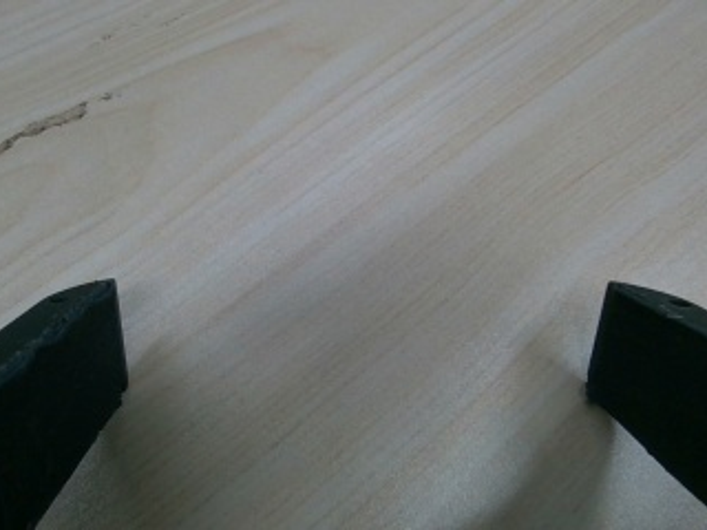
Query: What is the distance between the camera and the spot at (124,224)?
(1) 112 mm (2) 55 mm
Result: 1
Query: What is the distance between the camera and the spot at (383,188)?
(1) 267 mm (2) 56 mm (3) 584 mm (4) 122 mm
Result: 4
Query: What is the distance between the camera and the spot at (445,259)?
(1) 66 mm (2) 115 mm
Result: 2
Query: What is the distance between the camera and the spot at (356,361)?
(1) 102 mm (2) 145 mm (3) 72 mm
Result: 1
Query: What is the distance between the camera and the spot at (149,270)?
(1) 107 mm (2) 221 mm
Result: 1
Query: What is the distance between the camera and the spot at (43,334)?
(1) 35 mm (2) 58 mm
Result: 2
